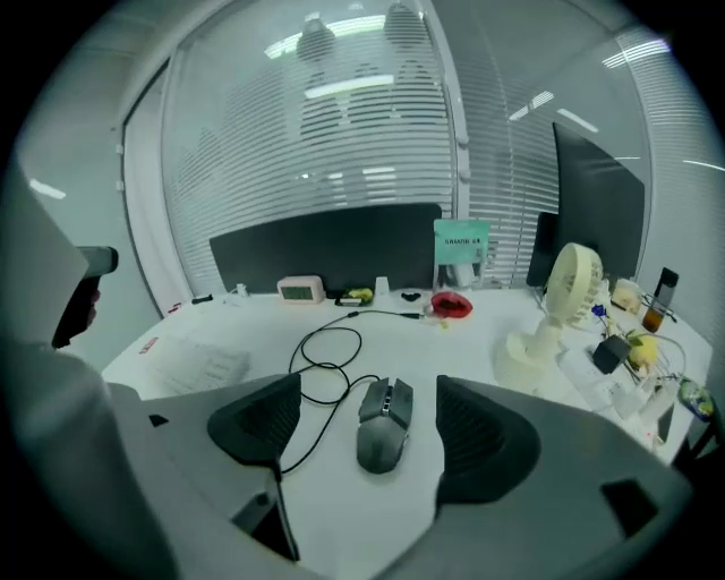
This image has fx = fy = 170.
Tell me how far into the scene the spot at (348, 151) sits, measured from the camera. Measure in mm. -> About 408mm from the camera.
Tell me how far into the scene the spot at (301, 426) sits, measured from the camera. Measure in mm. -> About 202mm from the camera.
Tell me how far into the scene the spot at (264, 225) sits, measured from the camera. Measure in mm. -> About 470mm from the camera.
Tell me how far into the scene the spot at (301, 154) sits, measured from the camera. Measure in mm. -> About 422mm from the camera.
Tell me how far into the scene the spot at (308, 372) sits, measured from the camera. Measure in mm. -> About 288mm from the camera.
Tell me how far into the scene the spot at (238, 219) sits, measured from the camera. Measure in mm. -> About 529mm from the camera.
